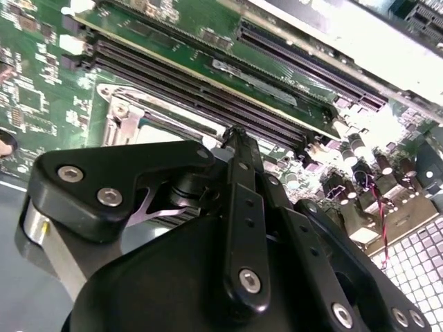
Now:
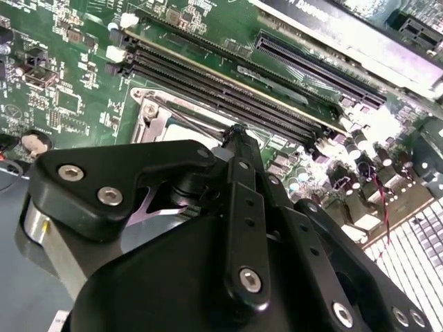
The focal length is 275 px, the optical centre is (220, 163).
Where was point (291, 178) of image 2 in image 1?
hidden
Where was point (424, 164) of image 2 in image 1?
[429, 174]
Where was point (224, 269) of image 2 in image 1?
on the gripper
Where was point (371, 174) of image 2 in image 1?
[368, 184]
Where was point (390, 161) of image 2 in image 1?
[390, 169]
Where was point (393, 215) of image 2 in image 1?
[392, 229]
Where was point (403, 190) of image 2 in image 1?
[404, 201]
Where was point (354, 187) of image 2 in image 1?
[349, 196]
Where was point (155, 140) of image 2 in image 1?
[128, 141]
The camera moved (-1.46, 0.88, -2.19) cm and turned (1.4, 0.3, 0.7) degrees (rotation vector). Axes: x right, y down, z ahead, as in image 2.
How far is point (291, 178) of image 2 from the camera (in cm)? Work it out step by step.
Same point in image 1: hidden, so can't triangulate
Estimated depth ≈ 23.1 cm
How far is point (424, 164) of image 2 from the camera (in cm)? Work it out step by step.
Same point in image 1: (429, 174)
Lens distortion: small
With the camera's turn undone = (429, 174) rotated by (-1.4, -0.3, -0.7) degrees = (427, 178)
Disparity in y = 178 − 164 = 14 px
Pixels from centre = 178 − 163 = 15 px
Depth = (focal length × move down − pixels from centre × move ahead) ÷ disparity = (275 × 0.88 − 15 × (-2.19)) ÷ 14 = (242 − (-32.85)) ÷ 14 = 274.85 ÷ 14 = 19.6 cm
